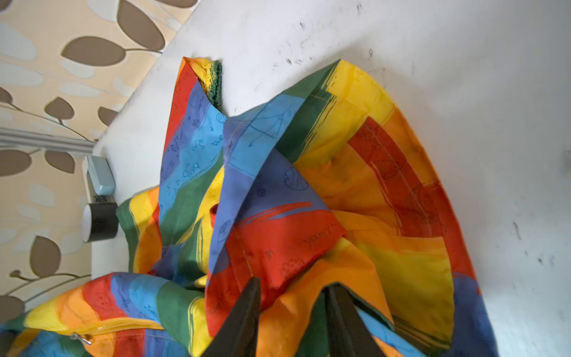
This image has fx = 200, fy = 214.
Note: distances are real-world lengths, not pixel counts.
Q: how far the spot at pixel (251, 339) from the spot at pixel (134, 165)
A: Best guess: 52.6cm.
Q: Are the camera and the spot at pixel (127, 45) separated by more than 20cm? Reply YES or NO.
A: YES
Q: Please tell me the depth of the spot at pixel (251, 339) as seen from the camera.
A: I'd estimate 7.8cm.
